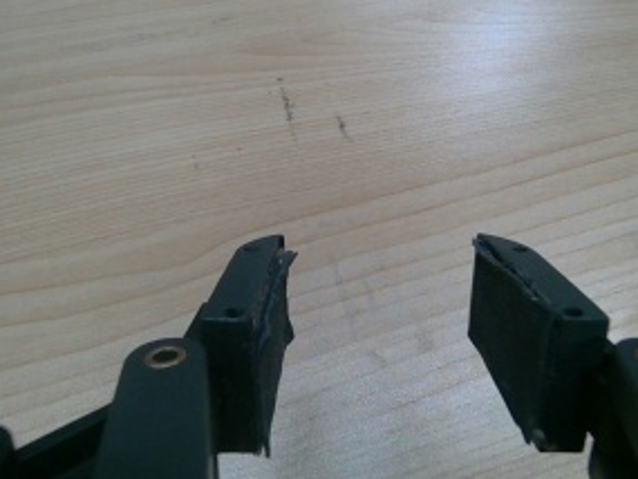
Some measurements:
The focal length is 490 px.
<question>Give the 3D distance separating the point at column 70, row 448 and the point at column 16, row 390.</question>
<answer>10.9 centimeters</answer>
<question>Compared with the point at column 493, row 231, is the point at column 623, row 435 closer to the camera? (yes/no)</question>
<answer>Yes</answer>
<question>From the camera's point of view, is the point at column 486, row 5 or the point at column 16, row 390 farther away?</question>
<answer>The point at column 486, row 5</answer>
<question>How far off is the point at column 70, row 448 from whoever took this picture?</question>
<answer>6.4 centimeters</answer>
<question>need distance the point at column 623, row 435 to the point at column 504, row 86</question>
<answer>18.9 centimeters</answer>
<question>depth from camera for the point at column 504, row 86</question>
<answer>22.1 centimeters</answer>
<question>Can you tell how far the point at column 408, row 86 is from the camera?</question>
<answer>22.3 centimeters</answer>
